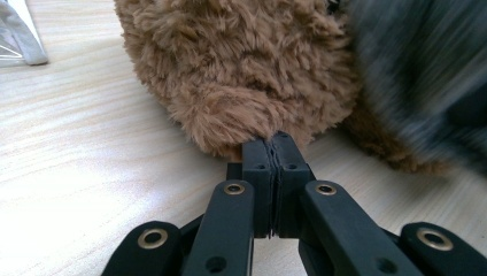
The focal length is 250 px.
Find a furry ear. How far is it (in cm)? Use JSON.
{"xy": [230, 115], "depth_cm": 9.3}
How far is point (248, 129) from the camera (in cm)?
9.4
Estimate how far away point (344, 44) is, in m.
0.102
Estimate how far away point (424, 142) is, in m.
0.125
